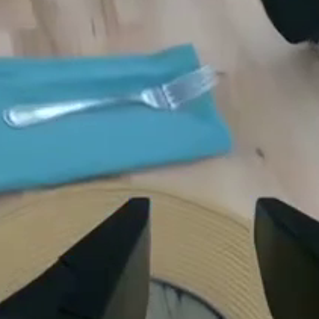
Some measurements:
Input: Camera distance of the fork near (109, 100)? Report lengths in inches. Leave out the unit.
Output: 17.1
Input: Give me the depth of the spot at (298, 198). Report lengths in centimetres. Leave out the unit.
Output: 44.2
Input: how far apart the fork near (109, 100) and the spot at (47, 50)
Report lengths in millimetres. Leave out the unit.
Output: 84
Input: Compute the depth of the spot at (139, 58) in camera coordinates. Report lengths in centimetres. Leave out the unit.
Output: 46.5
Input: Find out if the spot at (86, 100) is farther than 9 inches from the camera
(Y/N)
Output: Y
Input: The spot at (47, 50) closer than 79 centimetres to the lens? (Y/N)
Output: Y
